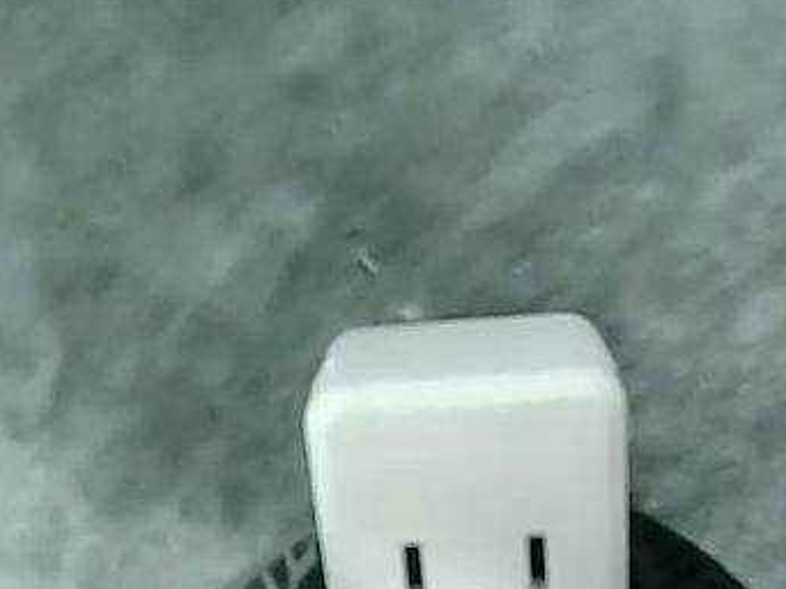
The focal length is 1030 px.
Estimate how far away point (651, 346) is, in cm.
11.3
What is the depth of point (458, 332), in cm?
10.9
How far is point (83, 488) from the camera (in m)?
0.12
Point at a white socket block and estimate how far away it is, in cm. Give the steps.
Position in the image: (465, 440)
Endpoints: (326, 586), (627, 568)
Apparent size = √((627 - 326)² + (586 - 568)²) = 302 px
Actual size ≈ 3.1 cm
Depth = focal length · actual size / apparent size = 1030 · 3.1 / 302 = 10.6 cm
